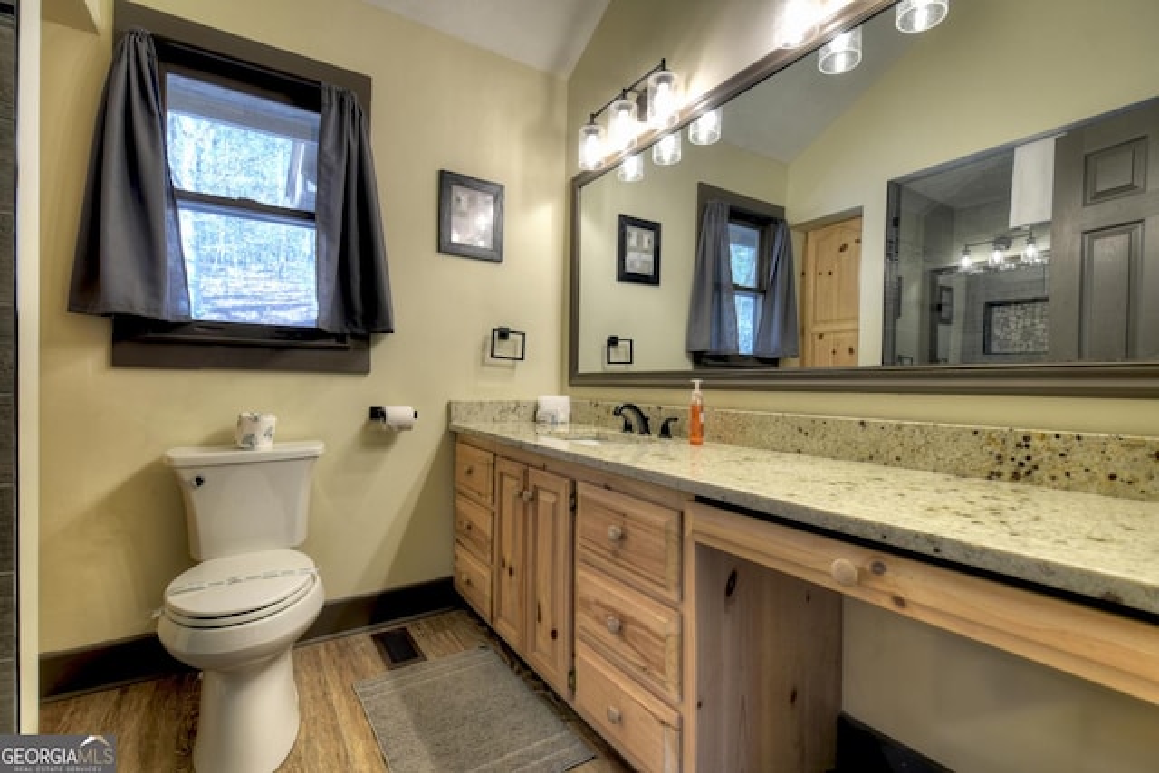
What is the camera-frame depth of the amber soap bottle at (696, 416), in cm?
162.3
